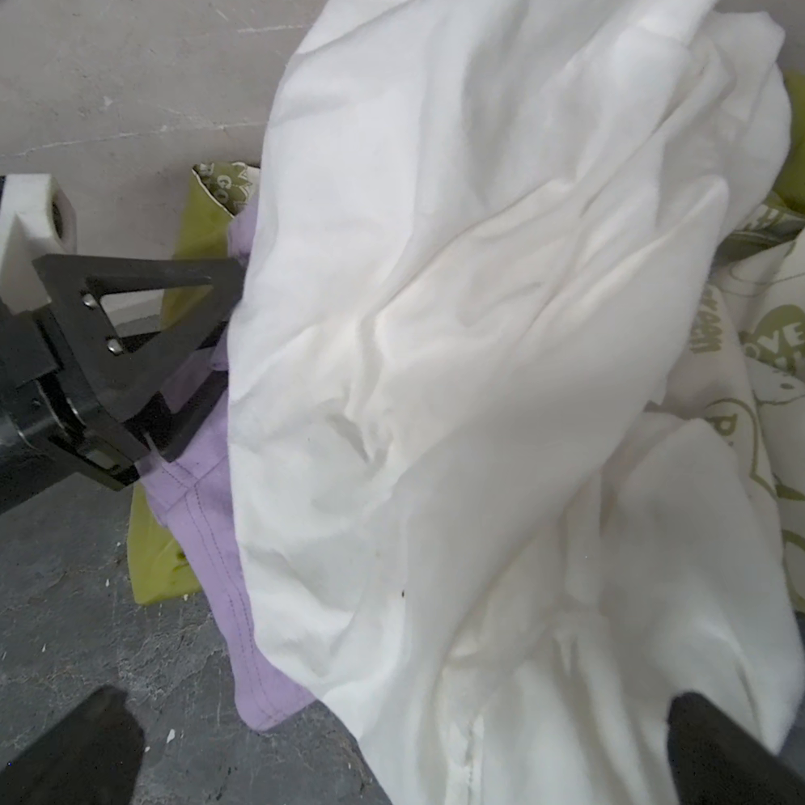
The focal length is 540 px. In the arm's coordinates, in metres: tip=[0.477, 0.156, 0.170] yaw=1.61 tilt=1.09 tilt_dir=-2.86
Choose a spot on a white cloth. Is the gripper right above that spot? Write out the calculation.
White cloth: pixel (511, 553)
Spot straight below the gripper: (503, 736)
Error right in the picture ≈ 0.010 m
Error up in the picture ≈ 0.043 m
Picture right, in the arm's axes = (cos(yaw), sin(yaw)) = (cos(1.61), sin(1.61)) = (-0.039, 0.999)
Picture up, in the arm's axes = (-sin(yaw), cos(yaw)) = (-0.999, -0.039)
Move = error right · picture right + error up · picture up = 0.010 · (-0.039, 0.999) + 0.043 · (-0.999, -0.039) = (-0.043, 0.008) m
Target = tip + move = (0.477, 0.156) + (-0.043, 0.008) = (0.434, 0.164) m
Distance to move = √((-0.043)² + 0.008²) = 0.044 m
Lined up (within 0.02 m)? 0.044 ≥ 0.02, so no
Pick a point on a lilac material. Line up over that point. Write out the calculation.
Lilac material: pixel (188, 486)
Spot straight below the gripper: (503, 736)
Error right in the picture ≈ -0.156 m
Error up in the picture ≈ 0.107 m
Picture right, in the arm's axes = (cos(yaw), sin(yaw)) = (cos(1.61), sin(1.61)) = (-0.039, 0.999)
Picture up, in the arm's axes = (-sin(yaw), cos(yaw)) = (-0.999, -0.039)
Move = error right · picture right + error up · picture up = -0.156 · (-0.039, 0.999) + 0.107 · (-0.999, -0.039) = (-0.101, -0.160) m
Target = tip + move = (0.477, 0.156) + (-0.101, -0.160) = (0.376, -0.004) m
Distance to move = √((-0.101)² + (-0.160)²) = 0.189 m
Lined up to begin with (within 0.02 m)? 0.189 ≥ 0.02, so no
